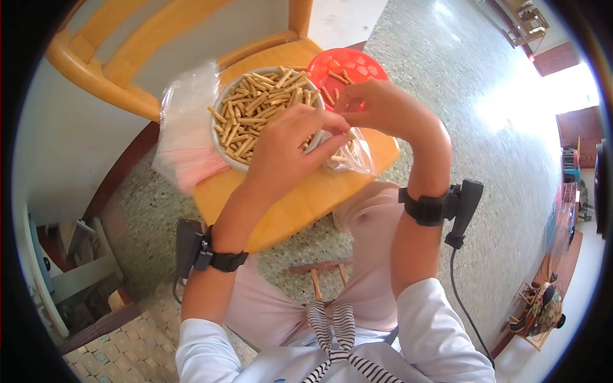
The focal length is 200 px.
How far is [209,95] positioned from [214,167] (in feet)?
0.490

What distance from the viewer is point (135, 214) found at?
0.704m

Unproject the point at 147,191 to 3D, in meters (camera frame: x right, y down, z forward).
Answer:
(-0.788, 0.007, 0.700)

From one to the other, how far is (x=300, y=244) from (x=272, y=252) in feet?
0.400

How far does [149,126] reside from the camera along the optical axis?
0.602m

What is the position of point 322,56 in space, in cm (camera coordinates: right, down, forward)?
(2.2, -26.0, 31.6)

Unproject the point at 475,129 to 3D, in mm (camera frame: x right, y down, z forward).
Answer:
(1013, -377, 854)

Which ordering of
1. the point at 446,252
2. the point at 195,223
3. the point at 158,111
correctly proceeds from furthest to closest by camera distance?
the point at 446,252 > the point at 158,111 > the point at 195,223

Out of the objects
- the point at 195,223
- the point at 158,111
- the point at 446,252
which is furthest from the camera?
the point at 446,252

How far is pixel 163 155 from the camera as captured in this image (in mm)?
308

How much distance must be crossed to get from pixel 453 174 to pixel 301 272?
0.902 metres

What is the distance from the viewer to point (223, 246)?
0.209 meters

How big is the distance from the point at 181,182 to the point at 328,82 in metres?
0.356

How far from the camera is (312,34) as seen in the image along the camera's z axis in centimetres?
44.9

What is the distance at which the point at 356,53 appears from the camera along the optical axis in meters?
0.323

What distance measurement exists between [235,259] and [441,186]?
0.839 feet

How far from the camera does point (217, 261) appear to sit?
20.3 cm

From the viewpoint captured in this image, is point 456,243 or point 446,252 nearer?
point 456,243

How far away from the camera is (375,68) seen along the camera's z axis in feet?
1.082

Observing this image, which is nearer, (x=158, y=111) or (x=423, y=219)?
(x=423, y=219)

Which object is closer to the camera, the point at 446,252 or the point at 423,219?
the point at 423,219

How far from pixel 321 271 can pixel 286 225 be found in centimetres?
53.7

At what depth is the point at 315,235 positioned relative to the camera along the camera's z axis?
2.589 feet
